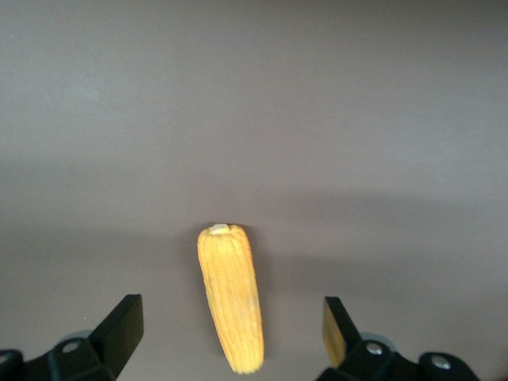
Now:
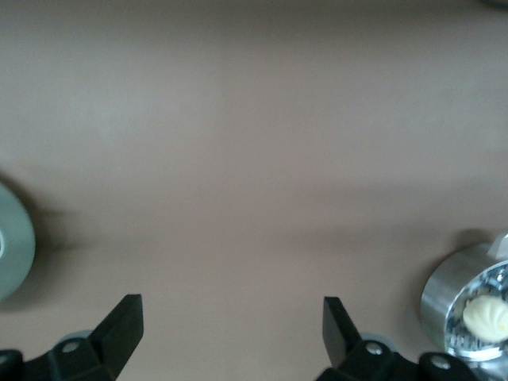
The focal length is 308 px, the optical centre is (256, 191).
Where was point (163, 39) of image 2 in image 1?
out of view
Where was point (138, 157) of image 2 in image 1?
[17, 165]
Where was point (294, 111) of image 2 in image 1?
[290, 125]
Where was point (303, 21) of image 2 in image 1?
out of view
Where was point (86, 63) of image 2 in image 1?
out of view
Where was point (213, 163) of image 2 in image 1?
[143, 192]
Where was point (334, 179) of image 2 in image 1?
[340, 244]
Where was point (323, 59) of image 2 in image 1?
[349, 47]
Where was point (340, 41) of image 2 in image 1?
[382, 20]
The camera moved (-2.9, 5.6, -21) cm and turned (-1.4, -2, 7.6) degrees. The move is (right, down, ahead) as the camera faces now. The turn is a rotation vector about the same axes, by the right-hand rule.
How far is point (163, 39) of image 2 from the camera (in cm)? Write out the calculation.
In image 1: out of view, so can't triangulate
Depth by eye ~ 49.3 cm
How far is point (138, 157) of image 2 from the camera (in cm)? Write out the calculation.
In image 1: (17, 165)
Lens distortion: small
Without the rotation = (17, 165) rotated by (1.4, 2, -7.6) degrees = (32, 189)
Parallax in x = 32 - 138 = -106 px
Pixels from centre = 32 - 256 = -224 px
Depth = (focal length * move right - pixels from centre * move ahead) / parallax = (308 * (-2.9) - (-224) * (-21)) / (-106) = (-893.2 - 4704) / (-106) = -5597.2 / (-106) = 52.8 cm
